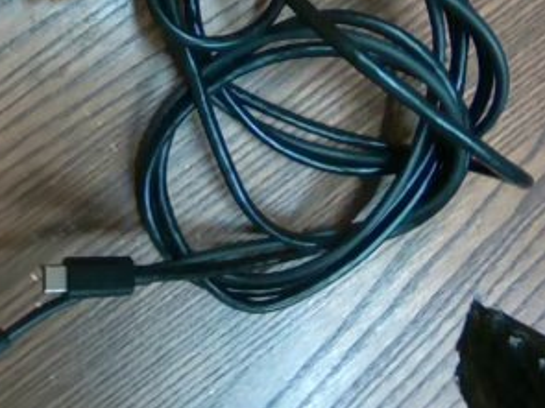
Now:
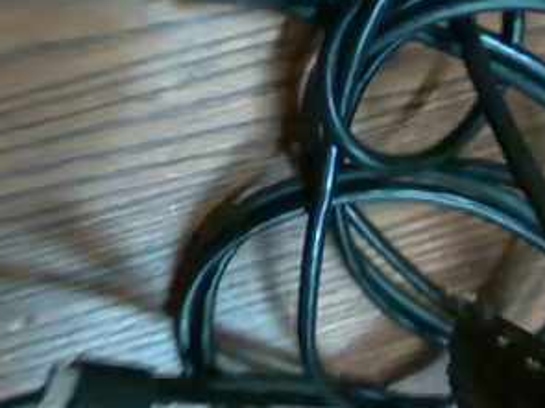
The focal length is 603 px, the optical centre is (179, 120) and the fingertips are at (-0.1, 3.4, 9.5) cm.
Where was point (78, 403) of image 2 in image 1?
[75, 289]
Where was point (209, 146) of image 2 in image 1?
[119, 91]
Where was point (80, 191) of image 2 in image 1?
[40, 158]
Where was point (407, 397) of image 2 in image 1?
[356, 224]
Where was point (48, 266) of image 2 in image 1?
[41, 222]
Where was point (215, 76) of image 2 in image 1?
[100, 40]
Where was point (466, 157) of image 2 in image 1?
[280, 19]
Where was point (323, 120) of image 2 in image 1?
[167, 32]
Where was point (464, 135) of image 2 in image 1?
[274, 2]
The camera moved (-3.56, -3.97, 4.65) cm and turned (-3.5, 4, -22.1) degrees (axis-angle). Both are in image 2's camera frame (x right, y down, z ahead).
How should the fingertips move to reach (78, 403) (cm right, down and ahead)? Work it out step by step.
In image 1: (75, 289)
Lens distortion: small
Corrected for the turn = (75, 289) rotated by (3.5, -4, 22.1) degrees = (-16, 194)
Shift in y = 194 − 403 = -209 px
Pixels from centre = 194 − 120 = 74 px
Depth = (focal length × move down − pixels from centre × move ahead) ÷ shift = (603 × (-3.97) − 74 × 4.65) ÷ (-209) = (-2393.91 − 344.1) ÷ (-209) = -2738.01 ÷ (-209) = 13.1 cm
Right of the camera = (x − centre x) × depth ÷ focal length = (78 − 179) × 13.1 ÷ 603 = -2.2 cm
Down from the camera = (y − centre y) × depth ÷ focal length = (403 − 120) × 13.1 ÷ 603 = 6.1 cm
Offset = (right, down, depth) − fingertips = (-2.2, 6.1, 13.1) − (-0.1, 3.4, 9.5) = (-2.1, 2.7, 3.6) cm
Between the fingers? no
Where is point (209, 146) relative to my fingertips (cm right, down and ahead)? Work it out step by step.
In image 1: (119, 91)
Lens distortion: small
Corrected for the turn = (119, 91) rotated by (3.5, -4, 22.1) degrees = (99, 26)
Shift in y = 26 − 146 = -120 px
Pixels from centre = 26 − 120 = -94 px
Depth = (focal length × move down − pixels from centre × move ahead) ÷ shift = (603 × (-3.97) − (-94) × 4.65) ÷ (-120) = (-2393.91 − (-437.1)) ÷ (-120) = -1956.81 ÷ (-120) = 16.3 cm
Right of the camera = (x − centre x) × depth ÷ focal length = (209 − 179) × 16.3 ÷ 603 = 0.8 cm
Down from the camera = (y − centre y) × depth ÷ focal length = (146 − 120) × 16.3 ÷ 603 = 0.7 cm
Offset = (right, down, depth) − fingertips = (0.8, 0.7, 16.3) − (-0.1, 3.4, 9.5) = (0.9, -2.7, 6.8) cm
Between the fingers? no
